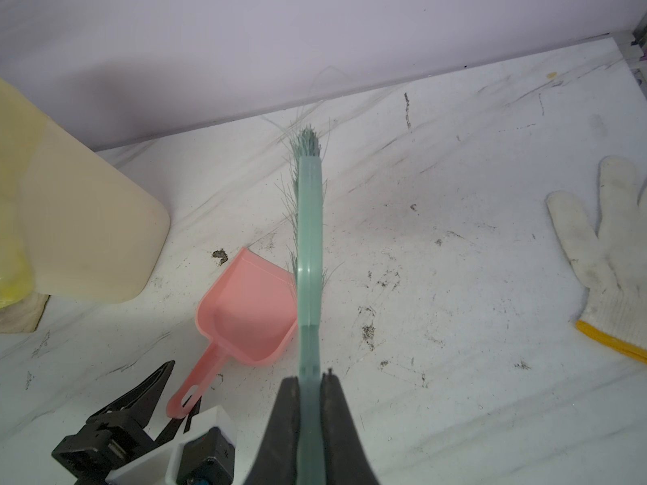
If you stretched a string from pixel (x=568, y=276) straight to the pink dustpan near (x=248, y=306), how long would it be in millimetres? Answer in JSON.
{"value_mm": 387}
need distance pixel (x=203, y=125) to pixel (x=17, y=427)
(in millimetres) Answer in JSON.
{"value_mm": 587}
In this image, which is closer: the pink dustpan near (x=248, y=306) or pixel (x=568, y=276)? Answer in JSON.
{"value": "pixel (x=568, y=276)"}
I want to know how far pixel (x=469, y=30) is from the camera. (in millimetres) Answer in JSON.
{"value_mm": 419}
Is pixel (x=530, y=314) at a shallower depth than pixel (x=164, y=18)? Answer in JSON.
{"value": true}
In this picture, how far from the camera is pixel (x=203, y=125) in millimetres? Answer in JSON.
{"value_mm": 568}
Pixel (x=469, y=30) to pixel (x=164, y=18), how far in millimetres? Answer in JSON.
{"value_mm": 468}
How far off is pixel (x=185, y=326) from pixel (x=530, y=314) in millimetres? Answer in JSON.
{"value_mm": 446}
